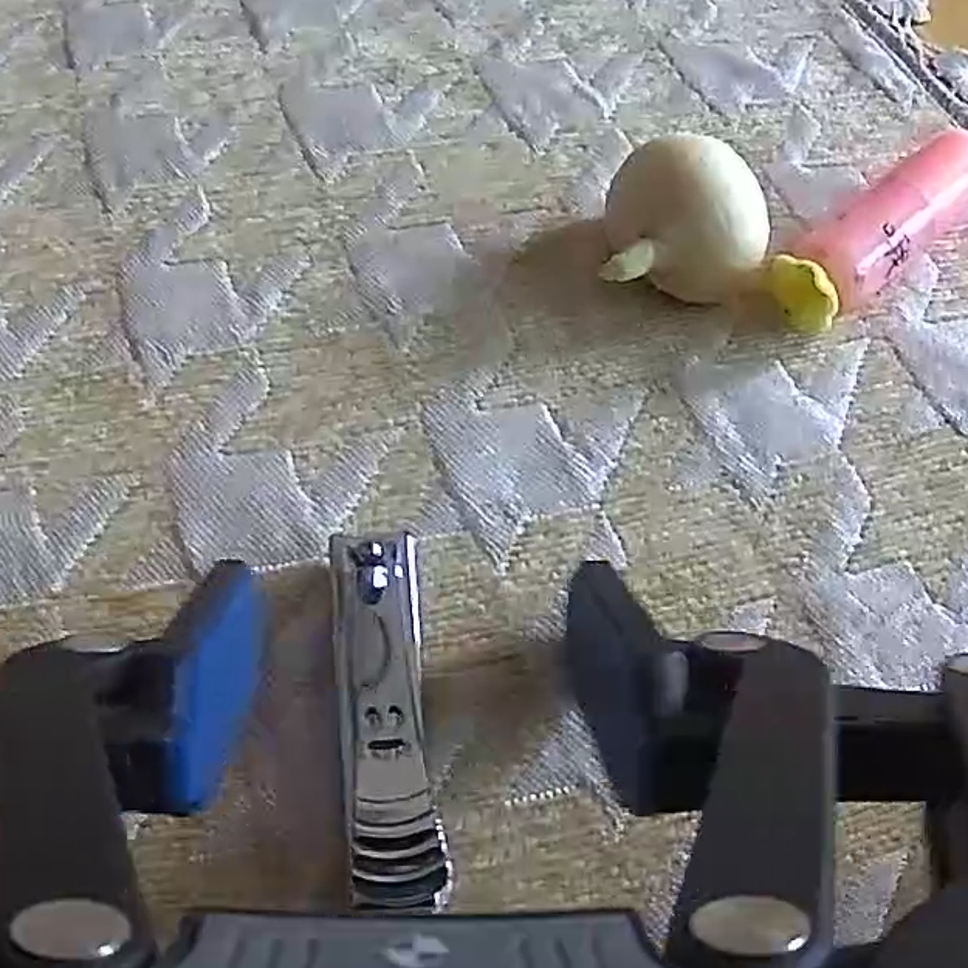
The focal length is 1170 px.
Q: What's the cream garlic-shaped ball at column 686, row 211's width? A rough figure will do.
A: Best guess: 3cm.
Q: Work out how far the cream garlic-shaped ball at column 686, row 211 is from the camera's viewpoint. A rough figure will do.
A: 20cm, roughly.
